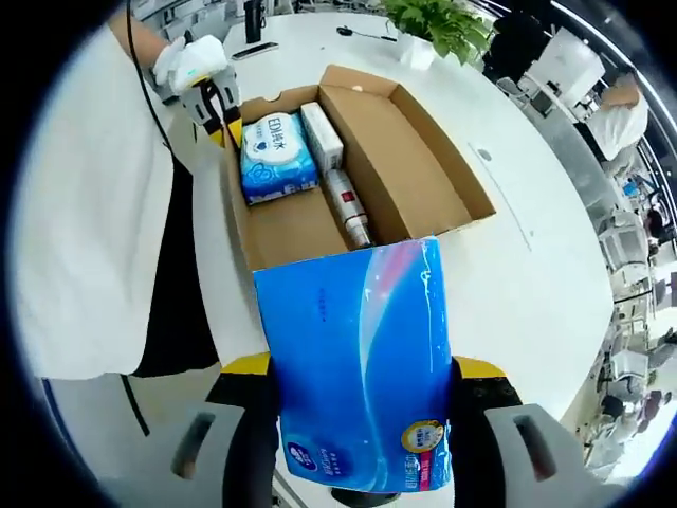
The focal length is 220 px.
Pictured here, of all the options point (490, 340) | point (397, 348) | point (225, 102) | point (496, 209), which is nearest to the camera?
point (397, 348)

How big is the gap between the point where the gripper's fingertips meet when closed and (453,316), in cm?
21.2

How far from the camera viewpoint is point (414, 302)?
0.271 ft

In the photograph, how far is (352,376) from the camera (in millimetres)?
81

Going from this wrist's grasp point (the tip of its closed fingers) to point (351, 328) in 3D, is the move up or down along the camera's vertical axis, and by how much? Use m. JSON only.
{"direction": "up", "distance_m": 0.028}

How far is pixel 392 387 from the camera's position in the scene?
0.08m

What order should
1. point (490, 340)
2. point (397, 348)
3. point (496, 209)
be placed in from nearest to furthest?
point (397, 348)
point (490, 340)
point (496, 209)

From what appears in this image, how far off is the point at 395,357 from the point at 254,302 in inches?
8.99

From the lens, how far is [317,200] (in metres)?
0.31

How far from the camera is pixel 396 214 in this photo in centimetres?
22.7

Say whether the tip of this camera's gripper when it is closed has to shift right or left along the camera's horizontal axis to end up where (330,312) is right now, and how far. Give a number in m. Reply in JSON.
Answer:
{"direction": "left", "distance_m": 0.021}

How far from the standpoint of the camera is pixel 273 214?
11.37 inches

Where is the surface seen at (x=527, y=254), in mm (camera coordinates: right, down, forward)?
(354, -9, 356)

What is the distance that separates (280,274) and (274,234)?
20.6 cm

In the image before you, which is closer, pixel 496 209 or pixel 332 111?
pixel 332 111

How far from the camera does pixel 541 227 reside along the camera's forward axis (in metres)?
0.39

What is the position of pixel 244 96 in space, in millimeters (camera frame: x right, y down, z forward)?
(-251, -372, 366)

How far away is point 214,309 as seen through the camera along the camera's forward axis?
0.805ft

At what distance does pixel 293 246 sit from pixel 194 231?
163mm

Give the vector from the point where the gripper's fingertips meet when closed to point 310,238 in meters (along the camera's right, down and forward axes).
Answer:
(-0.068, -0.082, 0.160)

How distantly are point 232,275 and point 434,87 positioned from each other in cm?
71.7

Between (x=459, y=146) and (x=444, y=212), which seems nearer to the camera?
(x=444, y=212)

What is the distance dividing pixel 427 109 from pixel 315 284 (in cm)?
55.2

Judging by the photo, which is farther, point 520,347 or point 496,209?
point 496,209

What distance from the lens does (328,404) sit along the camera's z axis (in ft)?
0.26

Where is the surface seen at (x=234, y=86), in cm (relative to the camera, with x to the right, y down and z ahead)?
(-16.2, -23.4, 20.1)

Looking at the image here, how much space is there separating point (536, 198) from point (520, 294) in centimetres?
29.8
